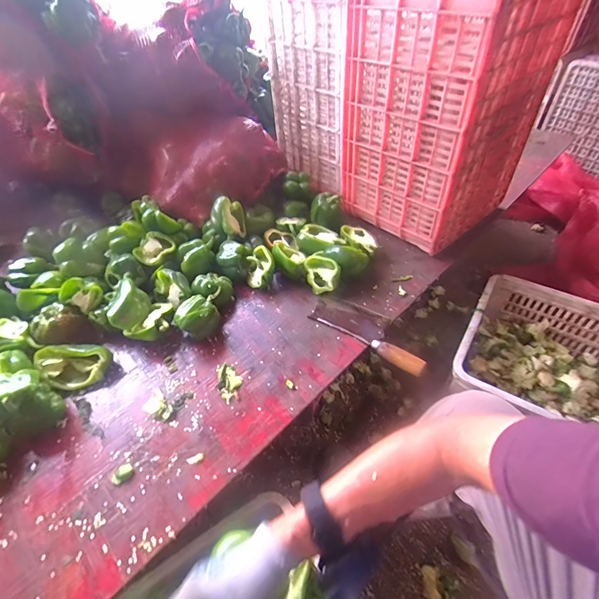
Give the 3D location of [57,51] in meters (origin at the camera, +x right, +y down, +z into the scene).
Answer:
(-0.568, -0.580, 0.826)

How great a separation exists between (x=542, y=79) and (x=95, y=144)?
3.706ft

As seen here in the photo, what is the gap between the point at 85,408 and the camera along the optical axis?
0.61 m

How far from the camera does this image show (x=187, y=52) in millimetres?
869

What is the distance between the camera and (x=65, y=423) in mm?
592

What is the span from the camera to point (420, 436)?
0.38 meters

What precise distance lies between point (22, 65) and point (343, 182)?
812 mm

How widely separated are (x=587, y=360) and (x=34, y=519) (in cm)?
120.0

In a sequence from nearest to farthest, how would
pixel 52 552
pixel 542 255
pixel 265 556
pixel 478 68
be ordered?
pixel 265 556 < pixel 52 552 < pixel 478 68 < pixel 542 255

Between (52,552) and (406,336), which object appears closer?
(52,552)

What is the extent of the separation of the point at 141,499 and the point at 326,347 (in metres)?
0.38

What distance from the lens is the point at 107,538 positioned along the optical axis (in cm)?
47.5

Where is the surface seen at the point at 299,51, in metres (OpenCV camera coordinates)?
(0.001, -0.625, 0.888)

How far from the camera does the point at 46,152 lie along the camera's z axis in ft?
2.78

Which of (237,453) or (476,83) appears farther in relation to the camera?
(476,83)

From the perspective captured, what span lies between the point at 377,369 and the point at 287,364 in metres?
0.45

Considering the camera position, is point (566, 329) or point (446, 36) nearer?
point (446, 36)

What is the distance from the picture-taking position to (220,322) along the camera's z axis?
72.0 cm

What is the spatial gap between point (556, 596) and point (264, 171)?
93.8 cm

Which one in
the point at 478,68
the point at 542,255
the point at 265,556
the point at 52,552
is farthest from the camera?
the point at 542,255

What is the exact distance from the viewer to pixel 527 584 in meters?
0.41

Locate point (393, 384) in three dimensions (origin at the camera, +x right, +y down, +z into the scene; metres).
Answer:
(0.268, 0.242, 1.004)

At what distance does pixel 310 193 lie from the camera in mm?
950
